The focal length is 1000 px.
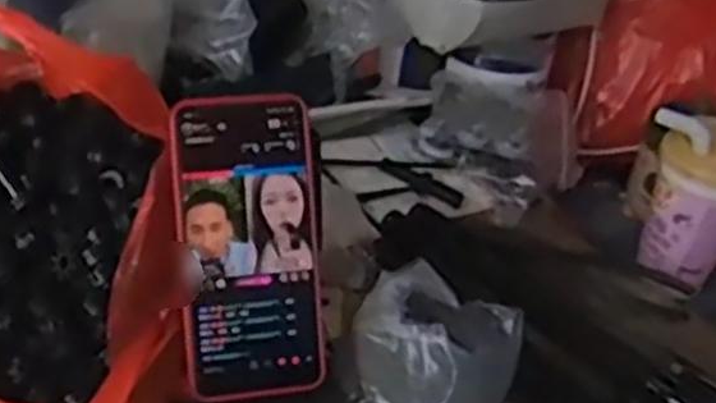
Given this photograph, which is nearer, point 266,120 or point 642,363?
point 266,120

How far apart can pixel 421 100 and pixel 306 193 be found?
1.243ft

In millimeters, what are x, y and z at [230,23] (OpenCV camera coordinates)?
(-101, -140, 787)

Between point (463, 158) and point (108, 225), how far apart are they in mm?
381

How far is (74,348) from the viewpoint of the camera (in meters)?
0.511

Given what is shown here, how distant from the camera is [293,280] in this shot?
55.0 cm

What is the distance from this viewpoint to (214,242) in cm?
53.5

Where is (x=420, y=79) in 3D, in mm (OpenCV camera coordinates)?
(55, -110, 929)

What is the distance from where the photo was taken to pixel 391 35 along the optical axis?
912 millimetres

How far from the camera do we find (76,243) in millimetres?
560

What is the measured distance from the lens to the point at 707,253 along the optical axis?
2.762 ft

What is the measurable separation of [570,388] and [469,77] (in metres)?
0.324

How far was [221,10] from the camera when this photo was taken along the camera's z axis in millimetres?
780

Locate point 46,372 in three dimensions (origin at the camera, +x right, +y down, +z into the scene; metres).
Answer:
(-0.161, 0.089, 0.500)

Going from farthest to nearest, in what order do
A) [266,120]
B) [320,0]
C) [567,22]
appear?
[567,22] > [320,0] > [266,120]

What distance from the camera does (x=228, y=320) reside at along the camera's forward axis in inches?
21.25

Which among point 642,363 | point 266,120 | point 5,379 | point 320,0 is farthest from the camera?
point 320,0

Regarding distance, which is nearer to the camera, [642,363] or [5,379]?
[5,379]

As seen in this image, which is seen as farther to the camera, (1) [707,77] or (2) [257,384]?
(1) [707,77]

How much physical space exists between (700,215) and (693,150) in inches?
2.11

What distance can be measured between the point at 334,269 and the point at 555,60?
1.142 feet

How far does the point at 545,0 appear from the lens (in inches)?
36.00

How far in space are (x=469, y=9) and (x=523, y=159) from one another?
13.3cm
